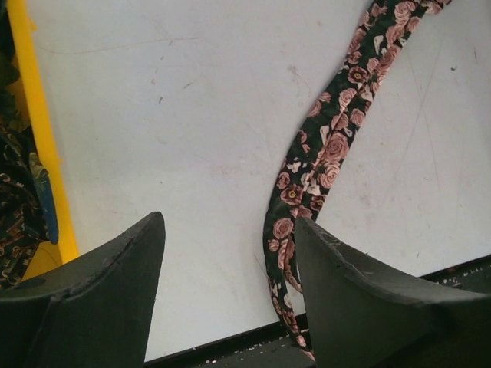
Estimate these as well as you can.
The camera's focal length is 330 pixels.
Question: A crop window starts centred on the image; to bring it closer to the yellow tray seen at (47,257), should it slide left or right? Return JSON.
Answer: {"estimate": "left"}

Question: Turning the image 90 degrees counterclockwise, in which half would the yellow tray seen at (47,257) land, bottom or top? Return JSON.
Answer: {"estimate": "bottom"}

